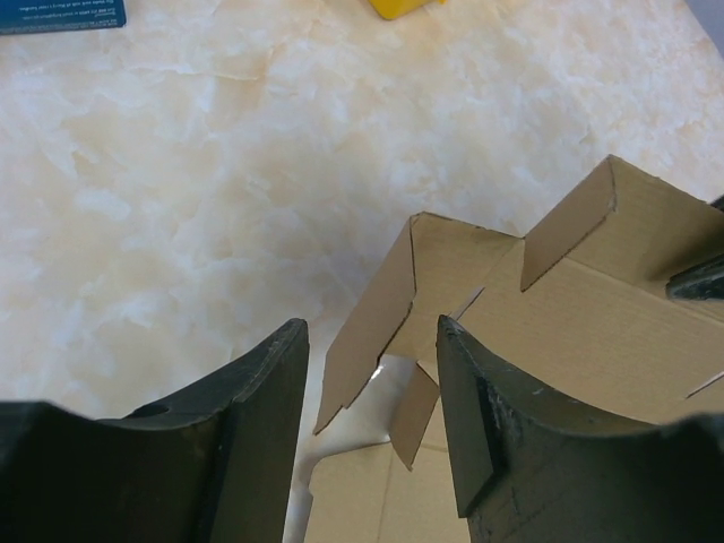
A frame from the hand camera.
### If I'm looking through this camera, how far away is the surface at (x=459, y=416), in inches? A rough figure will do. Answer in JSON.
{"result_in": 4}

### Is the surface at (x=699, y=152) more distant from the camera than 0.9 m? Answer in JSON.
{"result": false}

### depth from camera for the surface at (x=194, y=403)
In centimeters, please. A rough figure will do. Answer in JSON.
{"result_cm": 8}

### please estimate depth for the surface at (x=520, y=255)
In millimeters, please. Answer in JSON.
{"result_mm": 194}

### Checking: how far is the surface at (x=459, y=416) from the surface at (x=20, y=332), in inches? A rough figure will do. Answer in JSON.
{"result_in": 8}

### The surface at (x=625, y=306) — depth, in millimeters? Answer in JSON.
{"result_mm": 209}

